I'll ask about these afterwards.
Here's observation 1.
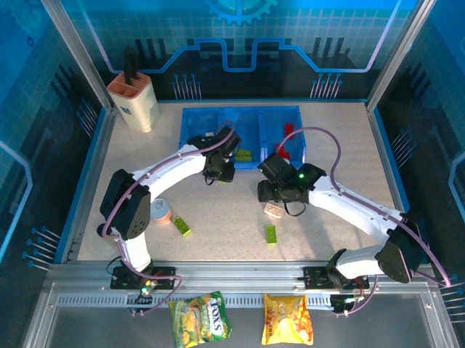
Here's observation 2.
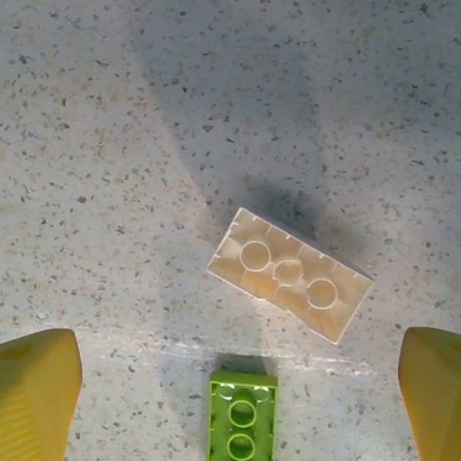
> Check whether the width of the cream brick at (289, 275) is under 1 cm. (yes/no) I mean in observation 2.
no
